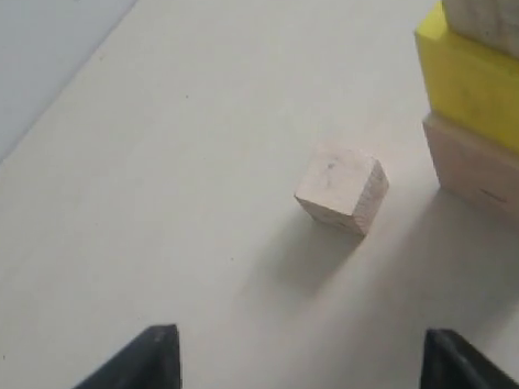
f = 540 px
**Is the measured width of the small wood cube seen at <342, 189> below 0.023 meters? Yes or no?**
No

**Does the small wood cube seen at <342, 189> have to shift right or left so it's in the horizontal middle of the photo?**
left

